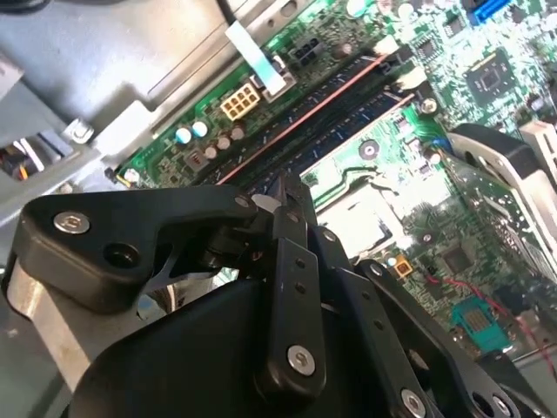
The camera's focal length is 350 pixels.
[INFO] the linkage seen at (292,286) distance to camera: 8.1 cm
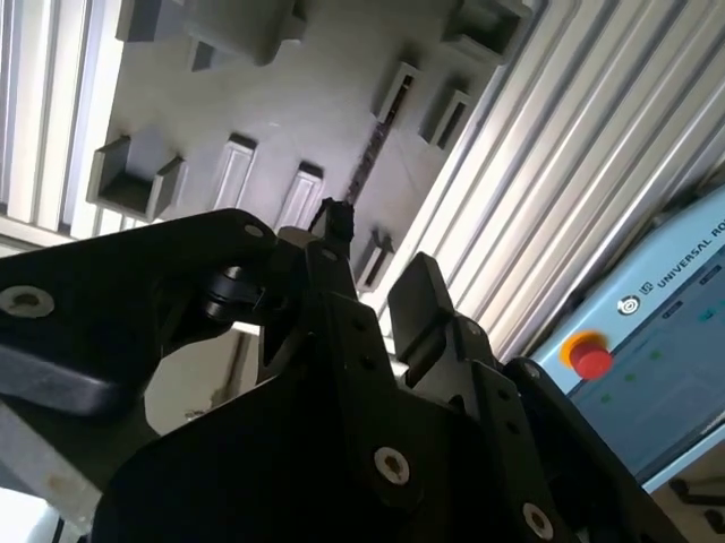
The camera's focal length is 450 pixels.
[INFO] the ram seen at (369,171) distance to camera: 30.0 cm
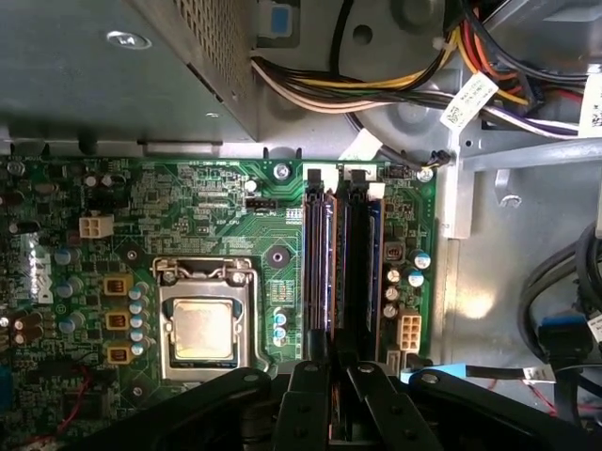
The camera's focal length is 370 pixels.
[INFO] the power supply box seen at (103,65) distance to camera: 7.0 cm
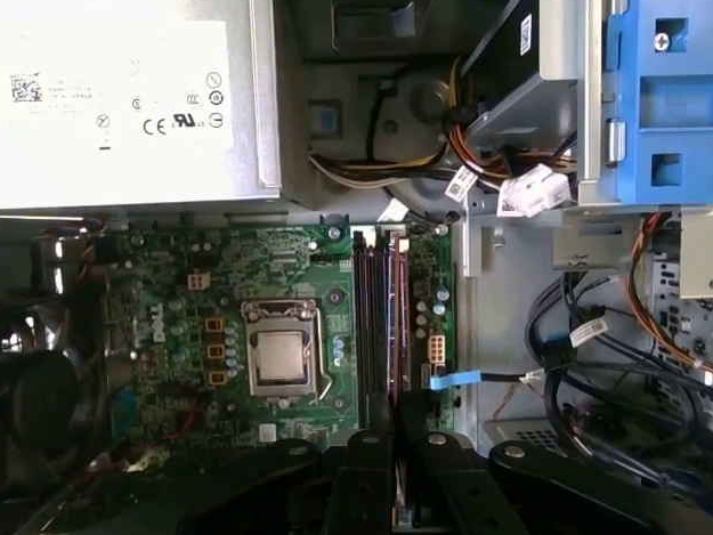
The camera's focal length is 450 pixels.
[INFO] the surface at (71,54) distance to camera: 15.3 cm
